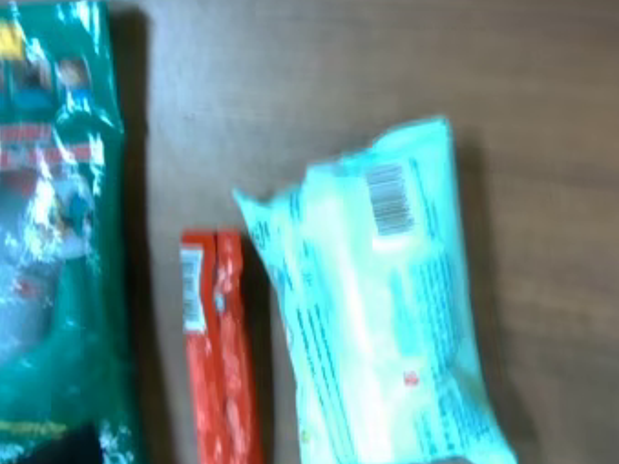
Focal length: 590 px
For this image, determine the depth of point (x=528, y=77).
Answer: 7.9 in
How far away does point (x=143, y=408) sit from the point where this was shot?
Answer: 10.3 in
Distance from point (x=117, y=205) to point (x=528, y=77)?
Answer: 6.5 in
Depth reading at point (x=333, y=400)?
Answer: 7.9 in
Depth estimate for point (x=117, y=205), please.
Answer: 9.7 in
